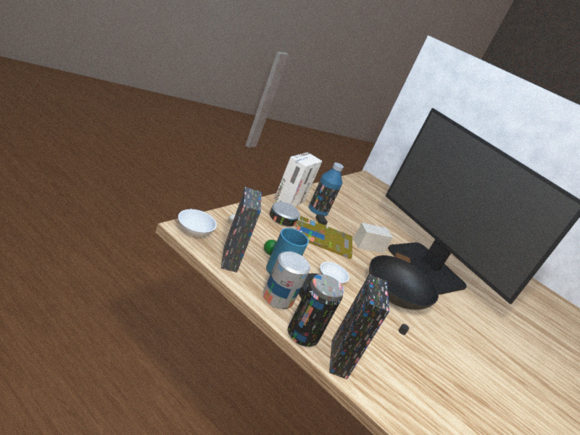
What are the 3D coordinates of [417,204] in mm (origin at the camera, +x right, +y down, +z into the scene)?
(391, -39, 1448)

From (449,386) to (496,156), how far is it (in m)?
0.61

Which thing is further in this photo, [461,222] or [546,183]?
[461,222]

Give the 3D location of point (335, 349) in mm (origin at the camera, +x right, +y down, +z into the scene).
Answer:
(91, 266, 946)

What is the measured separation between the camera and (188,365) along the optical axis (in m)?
1.81

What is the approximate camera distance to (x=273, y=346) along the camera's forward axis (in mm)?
2056

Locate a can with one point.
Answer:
(284, 214)

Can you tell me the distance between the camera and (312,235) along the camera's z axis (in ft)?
4.38

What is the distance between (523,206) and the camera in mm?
1195

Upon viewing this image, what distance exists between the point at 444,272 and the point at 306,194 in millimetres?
483

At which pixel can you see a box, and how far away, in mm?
[373,238], 1372 mm

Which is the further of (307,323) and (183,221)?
(183,221)

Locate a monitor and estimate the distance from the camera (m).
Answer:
(478, 209), 1.291 m

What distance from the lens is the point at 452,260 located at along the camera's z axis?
154.2cm

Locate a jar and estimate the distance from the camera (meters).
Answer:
(315, 310), 0.910 meters

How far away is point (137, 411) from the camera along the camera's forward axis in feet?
5.20

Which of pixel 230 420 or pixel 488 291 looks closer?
pixel 488 291

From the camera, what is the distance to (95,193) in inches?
99.61

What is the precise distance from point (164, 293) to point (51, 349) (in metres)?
0.54

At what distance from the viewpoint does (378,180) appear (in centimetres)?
191.4

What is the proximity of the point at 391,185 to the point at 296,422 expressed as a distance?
3.141 ft
